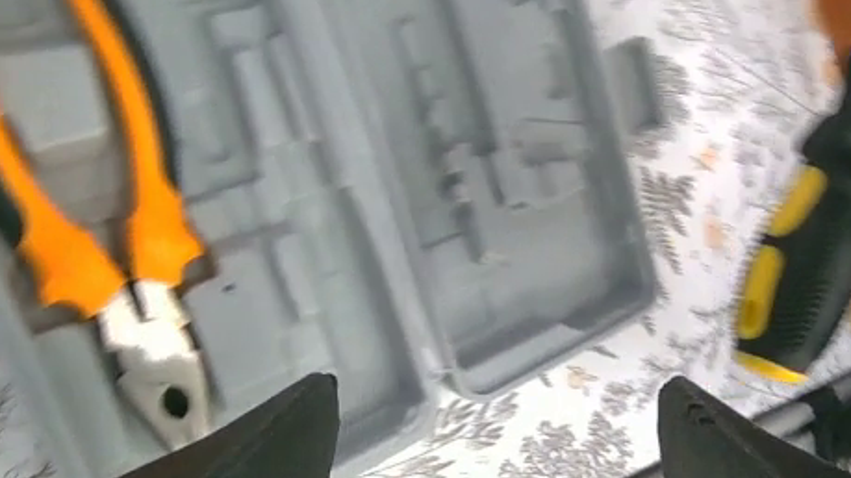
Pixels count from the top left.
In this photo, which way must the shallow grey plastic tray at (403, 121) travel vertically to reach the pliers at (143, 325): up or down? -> Down
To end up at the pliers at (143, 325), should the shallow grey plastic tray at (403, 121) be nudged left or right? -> Left
